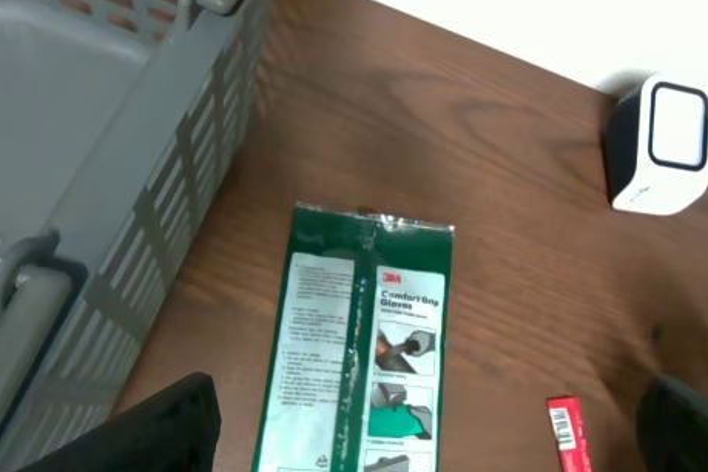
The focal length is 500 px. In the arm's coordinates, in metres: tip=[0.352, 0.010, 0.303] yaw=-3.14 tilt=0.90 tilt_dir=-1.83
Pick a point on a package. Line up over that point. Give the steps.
Package: pixel (347, 445)
Going straight down, the gripper lands at: (290, 428)
Error right in the picture ≈ 0.043 m
Error up in the picture ≈ -0.011 m
Picture right, in the arm's axes = (cos(yaw), sin(yaw)) = (cos(-3.14), sin(-3.14)) = (-1.000, -0.002)
Picture up, in the arm's axes = (-sin(yaw), cos(yaw)) = (0.002, -1.000)
Move = error right × picture right + error up × picture up = 0.043 × (-1.000, -0.002) + (-0.011) × (0.002, -1.000) = (-0.043, 0.011) m
New position = tip + move = (0.352, 0.010) + (-0.043, 0.011) = (0.309, 0.021) m
Distance to move = √((-0.043)² + 0.011²) = 0.044 m
Already lined up (within 0.02 m)? 0.044 ≥ 0.02, so no
